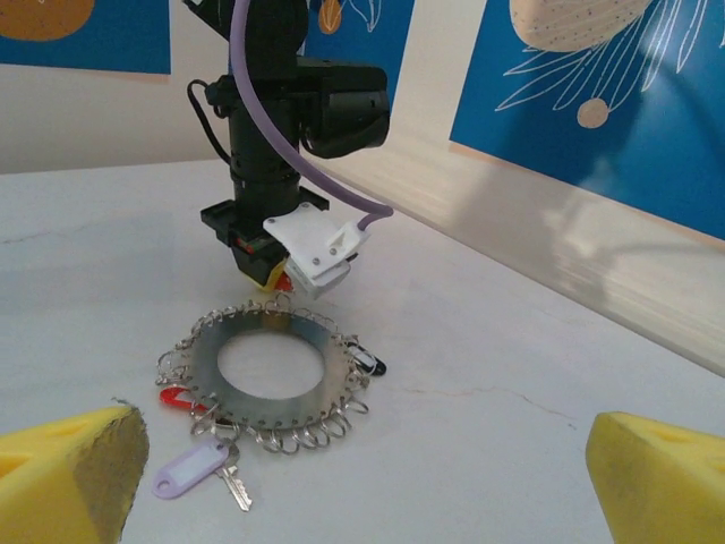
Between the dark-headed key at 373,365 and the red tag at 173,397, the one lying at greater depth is the dark-headed key.
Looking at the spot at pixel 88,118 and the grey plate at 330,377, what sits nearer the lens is the grey plate at 330,377.
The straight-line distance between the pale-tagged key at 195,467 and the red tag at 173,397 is 6.1cm.
